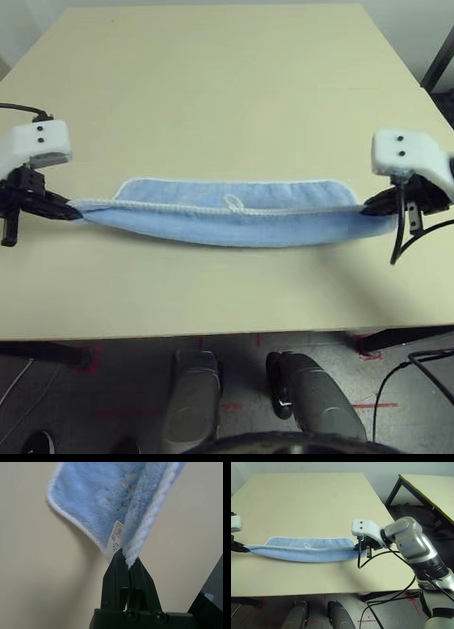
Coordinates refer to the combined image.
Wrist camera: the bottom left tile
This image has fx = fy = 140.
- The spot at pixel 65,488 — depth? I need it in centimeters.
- 20.1 cm
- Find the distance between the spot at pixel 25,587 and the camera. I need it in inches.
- 9.4 in
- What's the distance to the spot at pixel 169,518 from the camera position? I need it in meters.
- 0.215 m
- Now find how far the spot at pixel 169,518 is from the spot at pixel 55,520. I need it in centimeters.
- 17.9 cm
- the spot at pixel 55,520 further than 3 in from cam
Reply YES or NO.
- YES
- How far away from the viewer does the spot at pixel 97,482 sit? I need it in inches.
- 7.9 in
